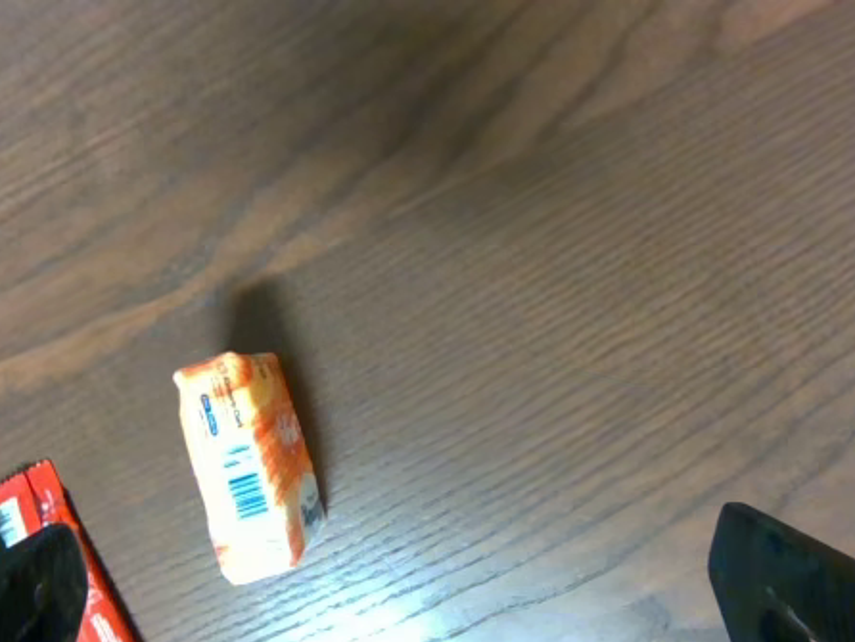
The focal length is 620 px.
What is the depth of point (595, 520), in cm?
24.5
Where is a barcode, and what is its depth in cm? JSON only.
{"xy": [2, 516], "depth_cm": 26.3}
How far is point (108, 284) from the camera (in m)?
0.26
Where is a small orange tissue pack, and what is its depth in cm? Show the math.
Location: (250, 458)
Edge pixels: (222, 354), (280, 571)
Size in the image = sqrt((280 - 222)^2 + (571 - 354)^2) = 225 px
True size ≈ 7.4 cm
Distance = focal length * true size / size in the image = 620 * 7.4 / 225 = 20.4 cm
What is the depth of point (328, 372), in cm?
25.5
